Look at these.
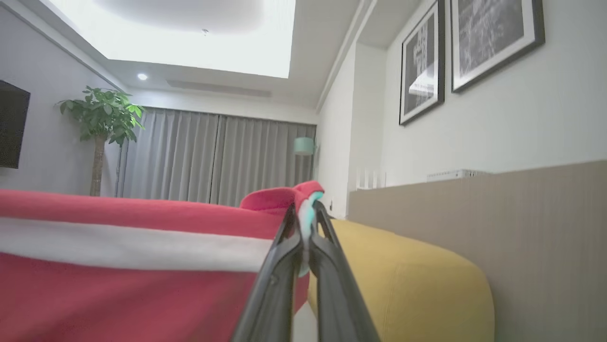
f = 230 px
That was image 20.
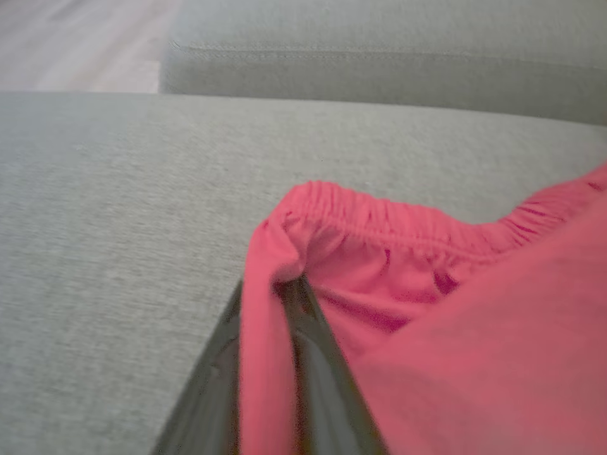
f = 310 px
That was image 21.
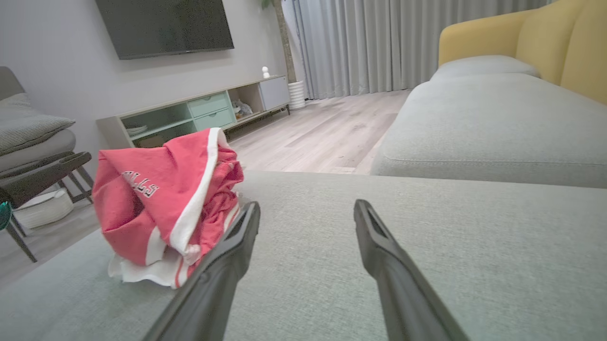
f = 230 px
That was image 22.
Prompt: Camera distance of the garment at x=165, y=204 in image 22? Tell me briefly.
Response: Looks like 0.26 m.

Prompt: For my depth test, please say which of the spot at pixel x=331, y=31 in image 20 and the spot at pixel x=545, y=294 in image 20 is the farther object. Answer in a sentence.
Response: The spot at pixel x=331, y=31 in image 20 is the more distant one.

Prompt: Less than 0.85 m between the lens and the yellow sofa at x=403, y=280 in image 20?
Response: yes

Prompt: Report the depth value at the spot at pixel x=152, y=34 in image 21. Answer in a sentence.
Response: The spot at pixel x=152, y=34 in image 21 sits about 1.07 m away.

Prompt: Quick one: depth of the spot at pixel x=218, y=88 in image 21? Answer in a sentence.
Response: I'd estimate 0.33 m.

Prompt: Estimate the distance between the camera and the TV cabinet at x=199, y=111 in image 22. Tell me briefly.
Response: Estimated at 2.02 m.

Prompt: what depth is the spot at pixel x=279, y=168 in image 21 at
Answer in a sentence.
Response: I'd say 0.15 m.

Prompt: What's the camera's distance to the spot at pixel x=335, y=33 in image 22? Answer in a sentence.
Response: It's 3.25 m away.

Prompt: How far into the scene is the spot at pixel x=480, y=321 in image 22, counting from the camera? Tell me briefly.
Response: 0.15 m from the camera.

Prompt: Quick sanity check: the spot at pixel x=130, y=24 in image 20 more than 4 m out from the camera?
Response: no

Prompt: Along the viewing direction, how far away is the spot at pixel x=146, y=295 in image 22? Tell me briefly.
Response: 0.24 m or so.

